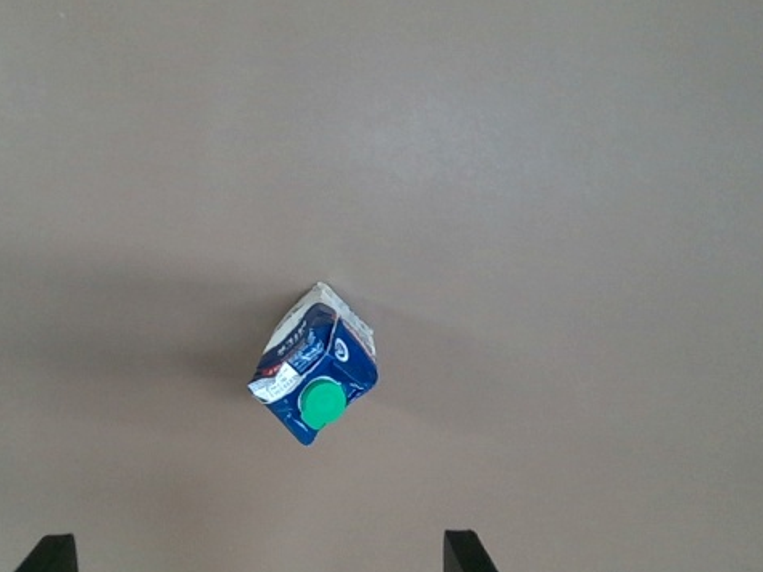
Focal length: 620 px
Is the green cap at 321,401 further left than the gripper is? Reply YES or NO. NO
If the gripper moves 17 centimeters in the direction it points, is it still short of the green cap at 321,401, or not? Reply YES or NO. YES
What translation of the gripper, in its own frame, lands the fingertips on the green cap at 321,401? 2.7 centimeters to the right, then 3.1 centimeters down, then 26.9 centimeters forward
